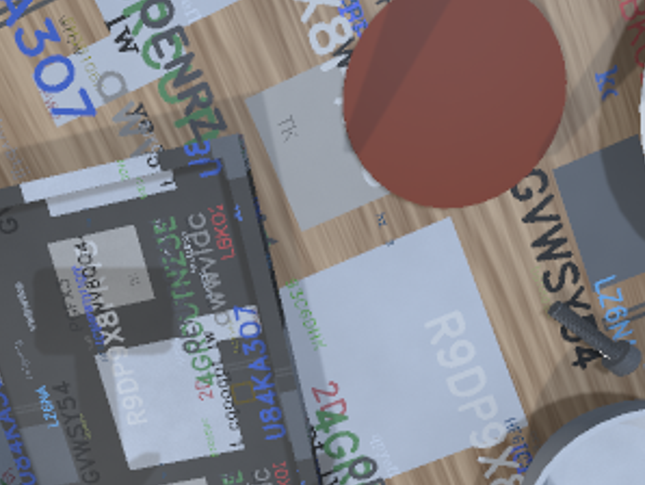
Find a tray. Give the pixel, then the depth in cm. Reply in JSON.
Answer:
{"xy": [120, 371], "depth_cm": 28.7}

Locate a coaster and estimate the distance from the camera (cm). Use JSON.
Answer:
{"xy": [455, 92], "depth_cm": 27.3}

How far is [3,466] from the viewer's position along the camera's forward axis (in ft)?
0.923

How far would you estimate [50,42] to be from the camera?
0.268m

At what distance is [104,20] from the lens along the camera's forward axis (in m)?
0.267

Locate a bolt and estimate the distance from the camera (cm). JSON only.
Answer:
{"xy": [609, 349], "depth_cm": 28.4}

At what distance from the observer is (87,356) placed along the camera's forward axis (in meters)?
0.285
